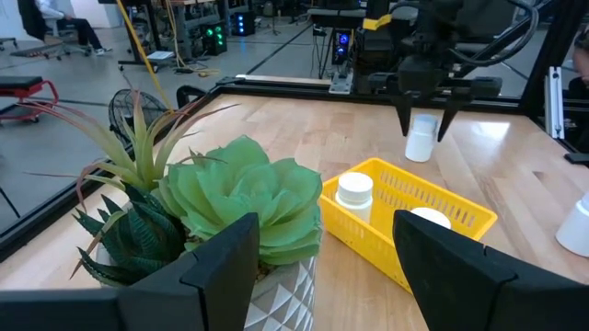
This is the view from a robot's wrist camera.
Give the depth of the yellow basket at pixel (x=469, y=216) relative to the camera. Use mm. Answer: 303
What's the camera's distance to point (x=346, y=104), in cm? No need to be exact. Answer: 75
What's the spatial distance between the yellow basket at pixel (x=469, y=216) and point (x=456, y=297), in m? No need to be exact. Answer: 0.27
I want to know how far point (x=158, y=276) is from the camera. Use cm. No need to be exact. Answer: 6
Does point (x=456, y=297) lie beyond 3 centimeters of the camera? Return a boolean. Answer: true
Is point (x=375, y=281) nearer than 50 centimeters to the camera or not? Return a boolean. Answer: true
